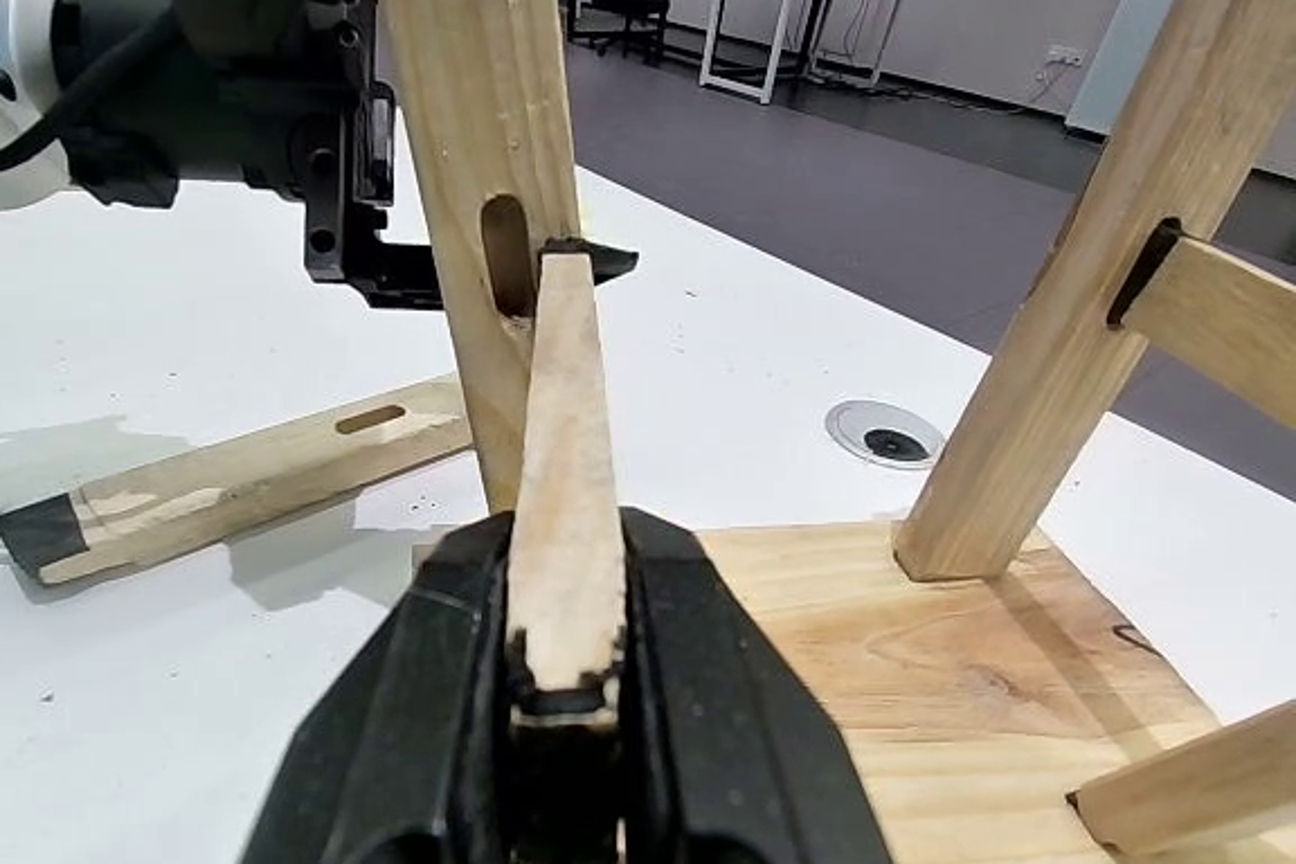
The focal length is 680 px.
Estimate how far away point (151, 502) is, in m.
0.240
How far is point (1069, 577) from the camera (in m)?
0.252
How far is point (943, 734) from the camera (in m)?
0.198
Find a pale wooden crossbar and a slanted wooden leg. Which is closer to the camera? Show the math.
Pale wooden crossbar: pixel (565, 448), depth ≈ 9.2 cm
Slanted wooden leg: pixel (478, 109), depth ≈ 14.2 cm
Depths: 9.2 < 14.2
Closer to the camera: pale wooden crossbar
